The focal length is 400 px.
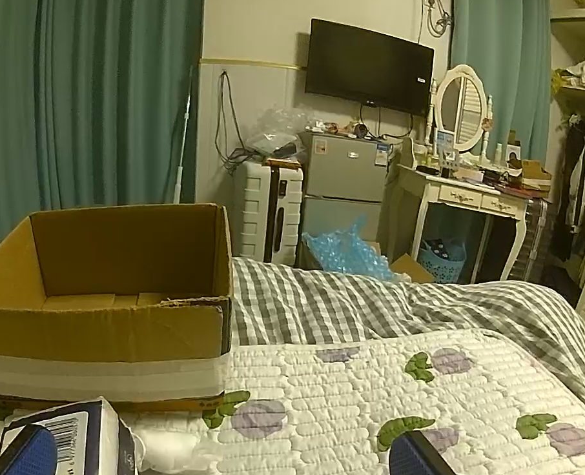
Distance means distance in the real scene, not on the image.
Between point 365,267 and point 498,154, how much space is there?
4.490 ft

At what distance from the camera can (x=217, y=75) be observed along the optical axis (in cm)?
197.7

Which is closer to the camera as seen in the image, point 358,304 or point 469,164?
point 358,304

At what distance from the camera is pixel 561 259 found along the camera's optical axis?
2.308 metres

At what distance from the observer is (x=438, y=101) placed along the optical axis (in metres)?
2.104

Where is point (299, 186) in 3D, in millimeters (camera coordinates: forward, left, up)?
(1789, -34, 228)

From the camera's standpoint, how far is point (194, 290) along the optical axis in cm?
44.1

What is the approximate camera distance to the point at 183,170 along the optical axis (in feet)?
6.856

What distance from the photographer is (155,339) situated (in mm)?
247

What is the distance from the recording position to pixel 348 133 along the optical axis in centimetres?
190.3

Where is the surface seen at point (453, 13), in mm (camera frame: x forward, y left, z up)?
(2047, -1037, 1419)

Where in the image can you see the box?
(97, 301)

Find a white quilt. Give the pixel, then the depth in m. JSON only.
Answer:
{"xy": [355, 397], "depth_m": 0.322}

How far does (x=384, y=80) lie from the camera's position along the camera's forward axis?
2.051 metres

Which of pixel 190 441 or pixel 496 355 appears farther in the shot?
pixel 496 355

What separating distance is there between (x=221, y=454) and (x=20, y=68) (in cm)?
209.3

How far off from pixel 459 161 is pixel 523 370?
1995 millimetres

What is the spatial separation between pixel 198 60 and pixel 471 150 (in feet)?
5.313

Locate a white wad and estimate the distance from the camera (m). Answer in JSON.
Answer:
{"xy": [174, 452], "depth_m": 0.224}
